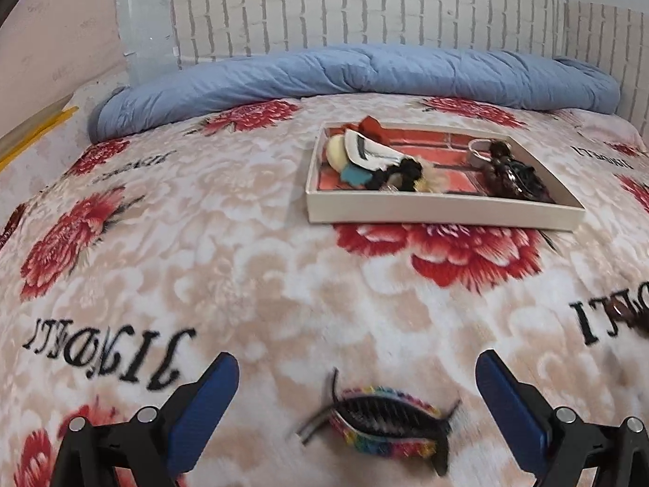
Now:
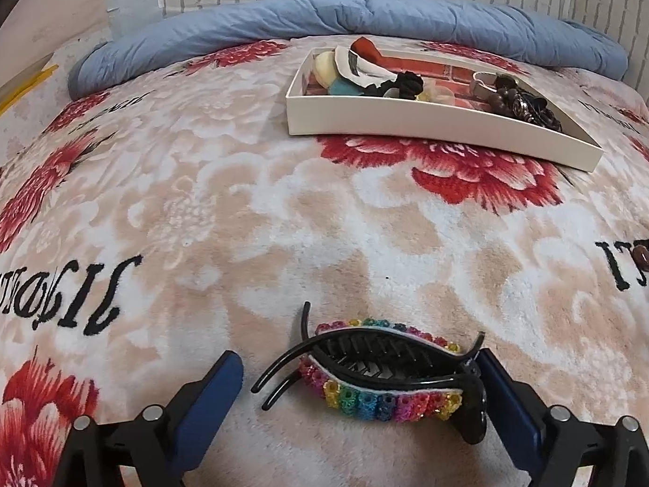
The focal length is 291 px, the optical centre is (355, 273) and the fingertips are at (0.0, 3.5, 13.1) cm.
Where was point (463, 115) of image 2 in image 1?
[456, 201]
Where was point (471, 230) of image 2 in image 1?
[457, 309]
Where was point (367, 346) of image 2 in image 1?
[376, 407]
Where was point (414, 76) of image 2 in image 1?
[413, 163]
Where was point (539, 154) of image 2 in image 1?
[525, 224]
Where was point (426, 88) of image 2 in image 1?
[424, 173]
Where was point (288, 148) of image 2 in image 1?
[310, 236]
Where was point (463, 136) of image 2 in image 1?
[456, 219]
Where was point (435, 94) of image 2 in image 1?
[432, 176]
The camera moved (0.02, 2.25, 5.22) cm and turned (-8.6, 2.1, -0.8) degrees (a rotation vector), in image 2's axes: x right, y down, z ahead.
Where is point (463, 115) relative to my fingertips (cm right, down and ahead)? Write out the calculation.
Match in image 1: (456, 201)
Lens distortion: too large to triangulate
Estimated depth ~ 19.9 cm
Right of the camera ~ 8.8 cm
Down from the camera ~ -12.8 cm
From the fingertips = (right, down, depth) - fingertips = (8.8, -12.8, 19.9) - (0.0, 3.5, 13.1) = (8.8, -16.3, 6.8) cm
Would closing now pinch that exact spot? no
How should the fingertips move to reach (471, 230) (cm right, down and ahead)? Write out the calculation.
Match in image 1: (457, 309)
Lens distortion: too large to triangulate
Estimated depth ~ 16.1 cm
Right of the camera ~ 6.9 cm
Down from the camera ~ -2.5 cm
From the fingertips = (right, down, depth) - fingertips = (6.9, -2.5, 16.1) - (0.0, 3.5, 13.1) = (6.9, -6.0, 3.0) cm
Would closing now pinch that exact spot? no
